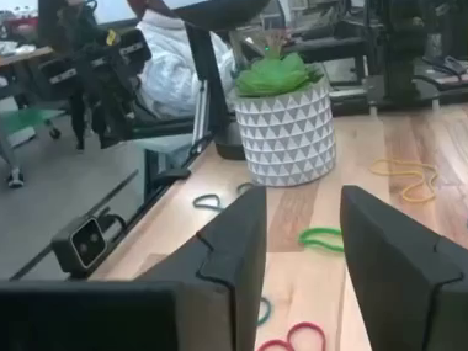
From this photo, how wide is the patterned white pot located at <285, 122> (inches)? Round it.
5in
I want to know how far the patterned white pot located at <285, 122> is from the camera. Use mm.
506mm
